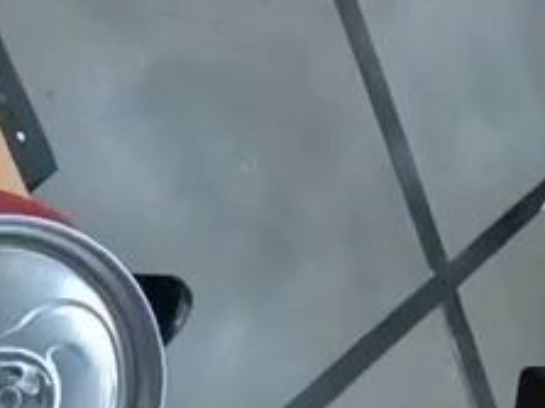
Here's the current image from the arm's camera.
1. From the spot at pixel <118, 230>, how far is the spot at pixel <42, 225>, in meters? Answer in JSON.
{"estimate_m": 1.30}
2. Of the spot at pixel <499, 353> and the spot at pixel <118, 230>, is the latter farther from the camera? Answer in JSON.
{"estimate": false}
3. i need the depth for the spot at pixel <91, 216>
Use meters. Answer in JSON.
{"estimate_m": 1.36}
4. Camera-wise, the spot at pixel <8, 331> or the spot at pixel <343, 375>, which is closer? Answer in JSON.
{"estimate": "spot at pixel <8, 331>"}
